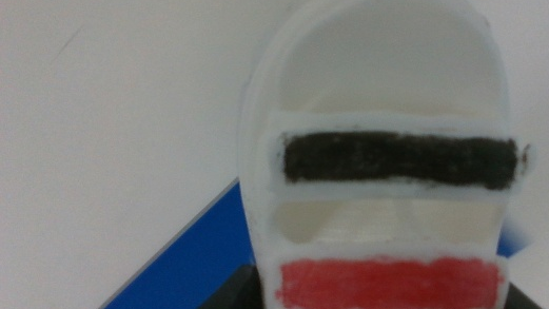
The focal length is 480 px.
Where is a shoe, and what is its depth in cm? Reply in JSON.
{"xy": [385, 197], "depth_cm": 8.8}
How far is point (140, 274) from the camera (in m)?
0.221
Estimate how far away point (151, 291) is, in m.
0.223
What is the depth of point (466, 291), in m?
0.088
